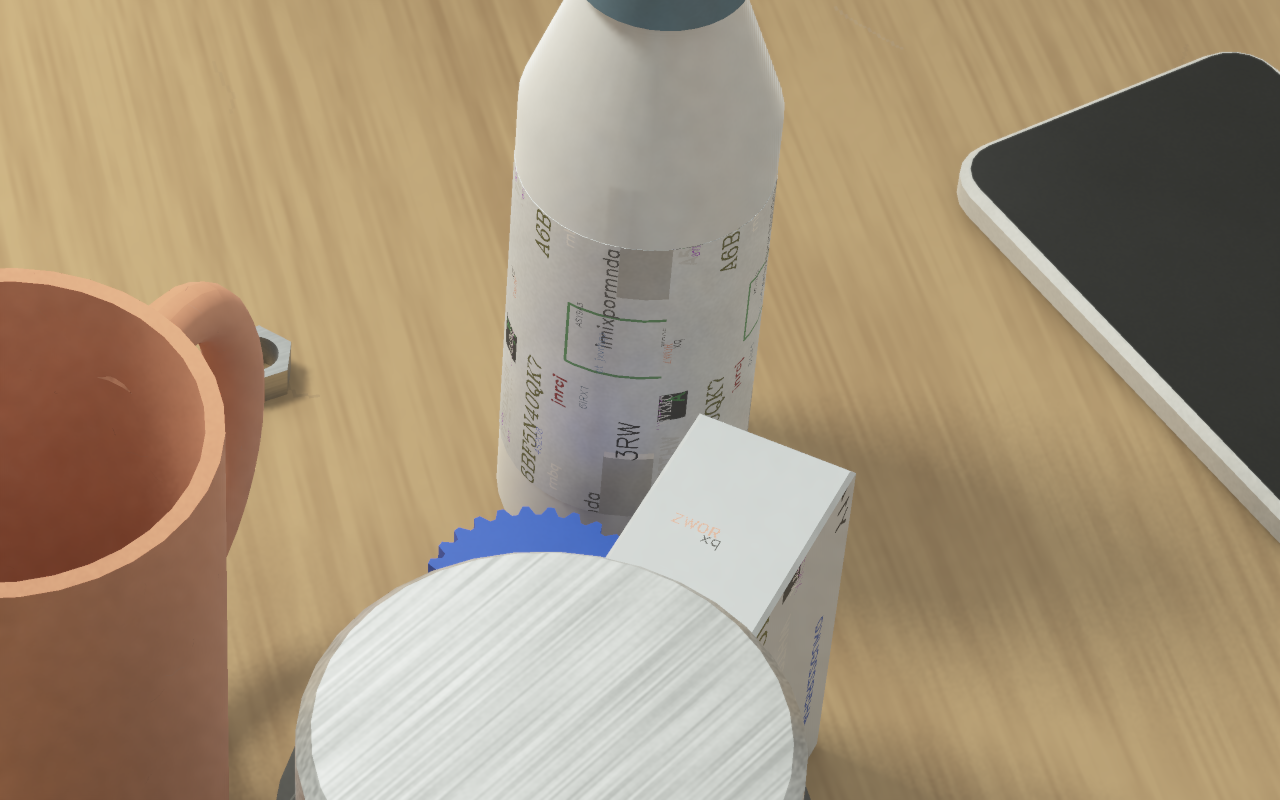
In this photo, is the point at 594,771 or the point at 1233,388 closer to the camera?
the point at 594,771

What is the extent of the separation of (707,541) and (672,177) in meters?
0.063

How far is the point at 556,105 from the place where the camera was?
0.712m

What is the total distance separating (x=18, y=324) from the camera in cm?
67.5

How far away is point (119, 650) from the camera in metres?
0.641

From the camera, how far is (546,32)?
0.720 metres

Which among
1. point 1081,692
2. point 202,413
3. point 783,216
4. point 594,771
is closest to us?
point 594,771

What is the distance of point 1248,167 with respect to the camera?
0.852 metres

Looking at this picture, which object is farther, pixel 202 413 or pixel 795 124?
pixel 795 124

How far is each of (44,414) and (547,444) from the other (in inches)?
4.23

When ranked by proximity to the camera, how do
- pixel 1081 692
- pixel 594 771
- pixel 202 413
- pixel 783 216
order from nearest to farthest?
pixel 594 771
pixel 202 413
pixel 1081 692
pixel 783 216

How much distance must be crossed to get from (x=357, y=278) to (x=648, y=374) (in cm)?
10.3

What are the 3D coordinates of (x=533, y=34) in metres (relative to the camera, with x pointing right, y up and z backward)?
(-0.022, 0.075, -0.879)

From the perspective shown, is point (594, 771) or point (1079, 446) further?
point (1079, 446)

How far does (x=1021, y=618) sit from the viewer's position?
2.549 ft

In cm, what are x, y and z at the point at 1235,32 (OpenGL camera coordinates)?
(12.4, 7.6, -89.3)

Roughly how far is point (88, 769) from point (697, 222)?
14.1 centimetres

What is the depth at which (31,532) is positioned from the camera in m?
0.710

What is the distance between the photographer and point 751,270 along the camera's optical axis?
0.738 metres

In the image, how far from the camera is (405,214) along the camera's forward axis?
0.840m

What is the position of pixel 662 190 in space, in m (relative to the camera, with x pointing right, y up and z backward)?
(0.004, 0.035, -0.711)

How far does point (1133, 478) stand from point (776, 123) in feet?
0.405

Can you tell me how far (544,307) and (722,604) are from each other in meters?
0.082
